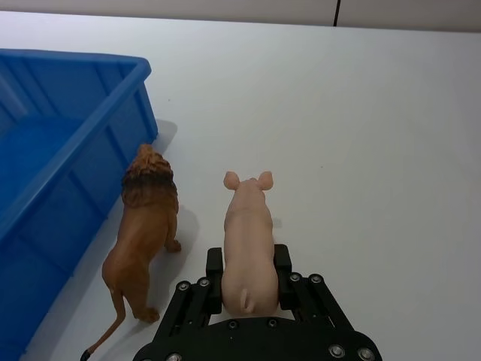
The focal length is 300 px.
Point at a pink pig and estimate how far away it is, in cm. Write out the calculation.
Position in the image: (248, 225)
Opposite edges: (224, 244), (273, 244)
Size in pixels = 273 - 224 = 49 px
Real size: about 2.7 cm
Depth = focal length * real size / size in pixels = 300 * 2.7 / 49 = 16.5 cm
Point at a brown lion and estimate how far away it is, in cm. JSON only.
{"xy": [147, 225], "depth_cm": 16.8}
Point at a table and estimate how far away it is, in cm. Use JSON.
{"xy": [376, 113], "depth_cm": 29.8}
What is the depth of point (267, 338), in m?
0.102
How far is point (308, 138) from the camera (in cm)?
27.9
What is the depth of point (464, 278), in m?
0.187
